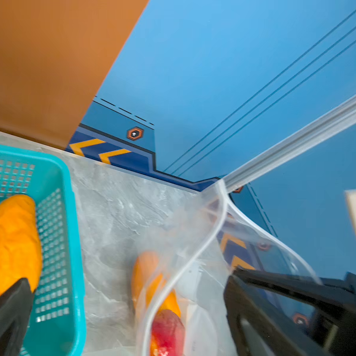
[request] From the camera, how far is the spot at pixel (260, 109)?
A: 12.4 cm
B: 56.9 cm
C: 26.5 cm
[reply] B
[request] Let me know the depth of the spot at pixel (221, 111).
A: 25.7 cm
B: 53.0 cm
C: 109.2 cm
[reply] B
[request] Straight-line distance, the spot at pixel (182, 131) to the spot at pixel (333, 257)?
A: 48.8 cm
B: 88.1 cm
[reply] A
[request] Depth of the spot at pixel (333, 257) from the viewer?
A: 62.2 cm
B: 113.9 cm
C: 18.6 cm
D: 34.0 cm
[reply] A
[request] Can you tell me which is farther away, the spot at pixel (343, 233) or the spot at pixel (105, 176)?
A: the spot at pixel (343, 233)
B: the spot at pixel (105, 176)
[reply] A
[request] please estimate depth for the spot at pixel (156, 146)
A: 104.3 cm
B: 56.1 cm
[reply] B
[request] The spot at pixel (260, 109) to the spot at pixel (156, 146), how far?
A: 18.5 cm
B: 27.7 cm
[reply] B
